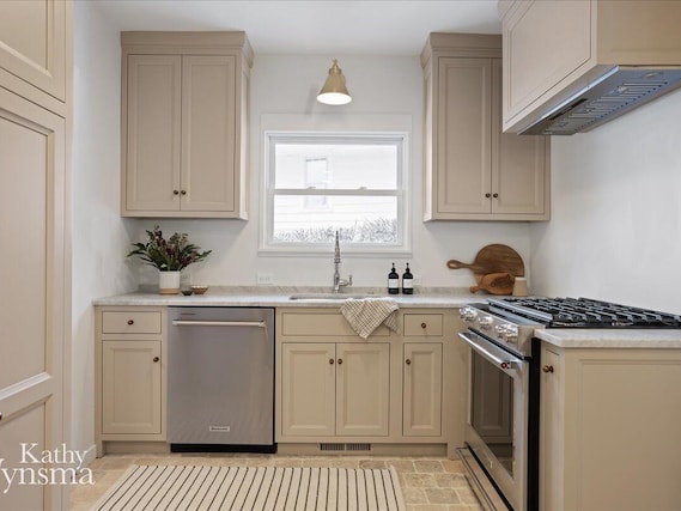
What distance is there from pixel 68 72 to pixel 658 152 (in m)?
2.34

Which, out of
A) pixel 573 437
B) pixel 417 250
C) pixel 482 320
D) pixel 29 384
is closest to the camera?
pixel 29 384

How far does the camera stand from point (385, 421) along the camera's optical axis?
9.48 feet

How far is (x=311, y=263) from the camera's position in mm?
3500

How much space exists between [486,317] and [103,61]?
2664 mm

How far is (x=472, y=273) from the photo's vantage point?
11.4ft

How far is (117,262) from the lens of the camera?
3142 mm

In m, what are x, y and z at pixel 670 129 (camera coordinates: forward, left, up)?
(2.06, -1.40, 0.53)

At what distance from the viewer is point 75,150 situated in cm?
259

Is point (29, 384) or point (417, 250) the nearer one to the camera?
point (29, 384)

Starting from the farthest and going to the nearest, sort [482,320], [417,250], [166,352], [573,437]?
[417,250] > [166,352] > [482,320] > [573,437]

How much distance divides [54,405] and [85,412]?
152 centimetres

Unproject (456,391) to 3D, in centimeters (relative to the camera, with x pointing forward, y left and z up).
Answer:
(289, -69, -81)

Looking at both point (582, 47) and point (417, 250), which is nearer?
point (582, 47)

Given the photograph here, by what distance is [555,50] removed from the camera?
2071mm

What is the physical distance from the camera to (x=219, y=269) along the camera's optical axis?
3.46m

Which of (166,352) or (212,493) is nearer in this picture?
(212,493)

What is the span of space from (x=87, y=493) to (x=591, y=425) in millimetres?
2364

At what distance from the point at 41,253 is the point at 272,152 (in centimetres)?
238

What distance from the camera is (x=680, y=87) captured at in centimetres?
200

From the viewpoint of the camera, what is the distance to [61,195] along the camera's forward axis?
1438mm

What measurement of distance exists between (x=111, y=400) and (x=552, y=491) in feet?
7.81

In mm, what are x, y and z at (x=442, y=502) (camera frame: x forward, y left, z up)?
(2375, -499, -1210)
